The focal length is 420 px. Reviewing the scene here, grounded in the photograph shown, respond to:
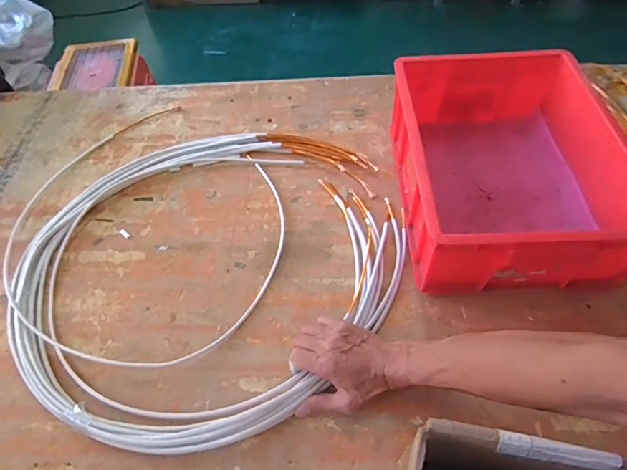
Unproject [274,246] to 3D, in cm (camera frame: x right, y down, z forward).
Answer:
(-6.6, 1.8, 68.7)

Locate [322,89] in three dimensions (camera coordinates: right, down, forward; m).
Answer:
(0.018, -0.326, 0.941)

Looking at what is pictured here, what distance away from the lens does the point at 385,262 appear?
0.664 metres

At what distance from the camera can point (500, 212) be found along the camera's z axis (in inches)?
27.92

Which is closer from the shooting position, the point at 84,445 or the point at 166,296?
the point at 84,445

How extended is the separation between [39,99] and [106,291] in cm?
60.7

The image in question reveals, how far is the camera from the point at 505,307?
61.0 centimetres

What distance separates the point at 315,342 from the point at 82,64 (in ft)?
4.599

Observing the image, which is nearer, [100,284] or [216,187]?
[100,284]

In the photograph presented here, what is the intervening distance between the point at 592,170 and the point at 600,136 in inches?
2.07

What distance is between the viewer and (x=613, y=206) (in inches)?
24.31

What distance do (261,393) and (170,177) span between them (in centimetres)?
45.4

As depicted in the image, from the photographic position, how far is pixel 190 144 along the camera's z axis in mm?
841

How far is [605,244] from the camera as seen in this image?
20.56 inches

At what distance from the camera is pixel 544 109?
2.670 ft

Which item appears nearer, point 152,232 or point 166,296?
point 166,296

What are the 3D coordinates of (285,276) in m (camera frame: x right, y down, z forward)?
(-0.045, 0.065, 0.657)

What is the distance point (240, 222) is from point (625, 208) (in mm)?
581

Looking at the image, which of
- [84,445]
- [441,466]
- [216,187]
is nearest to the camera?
[441,466]

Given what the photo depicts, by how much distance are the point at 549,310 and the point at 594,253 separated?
116 mm

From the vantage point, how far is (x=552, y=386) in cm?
34.9

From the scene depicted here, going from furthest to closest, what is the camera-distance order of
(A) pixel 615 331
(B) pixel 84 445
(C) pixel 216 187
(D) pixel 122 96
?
(D) pixel 122 96, (C) pixel 216 187, (A) pixel 615 331, (B) pixel 84 445

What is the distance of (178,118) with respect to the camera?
0.905 metres
